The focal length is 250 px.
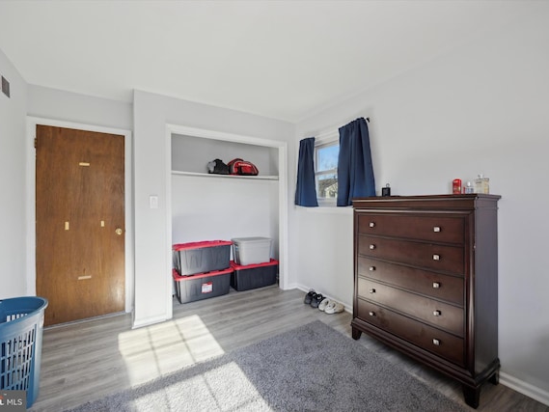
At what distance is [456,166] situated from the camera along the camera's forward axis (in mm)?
1989

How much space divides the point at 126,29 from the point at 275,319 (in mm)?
2833

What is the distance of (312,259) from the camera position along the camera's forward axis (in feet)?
11.4

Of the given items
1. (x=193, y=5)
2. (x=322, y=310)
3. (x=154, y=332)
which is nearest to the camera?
(x=193, y=5)

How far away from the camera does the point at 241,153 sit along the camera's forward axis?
4023 millimetres

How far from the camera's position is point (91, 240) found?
106 inches

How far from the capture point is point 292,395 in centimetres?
164

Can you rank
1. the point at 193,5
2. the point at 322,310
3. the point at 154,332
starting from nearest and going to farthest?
the point at 193,5 < the point at 154,332 < the point at 322,310

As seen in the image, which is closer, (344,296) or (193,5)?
(193,5)

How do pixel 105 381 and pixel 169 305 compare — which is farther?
pixel 169 305

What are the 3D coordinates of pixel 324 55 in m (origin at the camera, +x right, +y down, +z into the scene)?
(0.41, -1.24, 2.10)

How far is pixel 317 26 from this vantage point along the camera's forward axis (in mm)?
1754

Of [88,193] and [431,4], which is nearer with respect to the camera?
[431,4]

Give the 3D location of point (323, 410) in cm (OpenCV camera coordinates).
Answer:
(29, 122, 152)

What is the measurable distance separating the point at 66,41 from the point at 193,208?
2.25 metres

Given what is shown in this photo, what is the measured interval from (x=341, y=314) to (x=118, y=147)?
10.3ft

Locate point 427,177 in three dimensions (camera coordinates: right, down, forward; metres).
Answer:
(1.29, -0.24, 2.17)

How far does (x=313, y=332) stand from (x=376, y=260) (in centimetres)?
95

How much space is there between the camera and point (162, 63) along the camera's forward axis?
84.9 inches

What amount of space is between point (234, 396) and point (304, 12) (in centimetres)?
250

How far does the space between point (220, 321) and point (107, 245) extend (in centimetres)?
151

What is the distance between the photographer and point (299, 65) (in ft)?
7.37

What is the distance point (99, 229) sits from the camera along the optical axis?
2720mm
